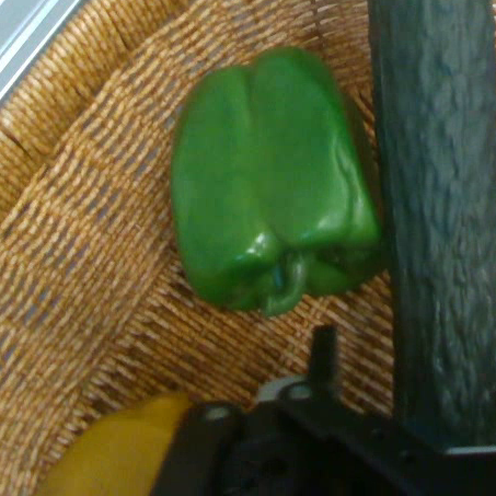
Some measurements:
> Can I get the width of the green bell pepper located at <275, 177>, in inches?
~2.5 inches.
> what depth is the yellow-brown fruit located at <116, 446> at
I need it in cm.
~19.6 centimeters.
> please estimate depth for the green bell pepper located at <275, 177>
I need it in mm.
~200 millimeters.
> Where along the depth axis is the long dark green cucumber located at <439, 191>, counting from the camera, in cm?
~17.9 centimeters.
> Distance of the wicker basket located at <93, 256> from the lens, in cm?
~24.6 centimeters.
